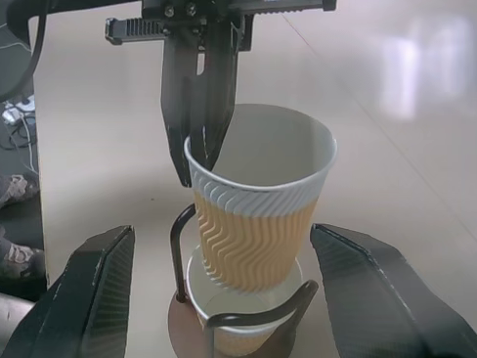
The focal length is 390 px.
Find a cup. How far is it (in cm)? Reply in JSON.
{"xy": [255, 201], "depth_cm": 16.6}
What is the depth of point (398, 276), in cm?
7.0
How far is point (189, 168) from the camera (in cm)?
18.4
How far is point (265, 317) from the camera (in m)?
0.207
